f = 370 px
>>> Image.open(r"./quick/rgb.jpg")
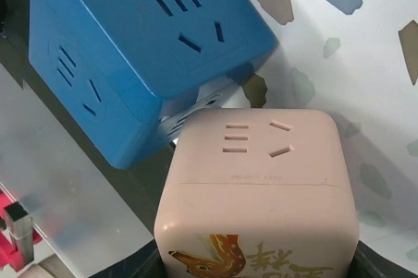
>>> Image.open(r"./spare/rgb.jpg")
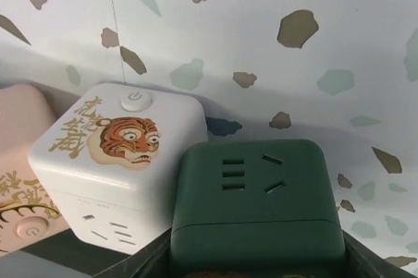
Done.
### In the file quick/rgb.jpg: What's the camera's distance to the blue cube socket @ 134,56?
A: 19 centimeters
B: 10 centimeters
B

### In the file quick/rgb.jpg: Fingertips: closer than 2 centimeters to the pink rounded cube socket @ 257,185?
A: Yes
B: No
B

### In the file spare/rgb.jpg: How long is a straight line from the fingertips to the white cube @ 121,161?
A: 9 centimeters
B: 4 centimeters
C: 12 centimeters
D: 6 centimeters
D

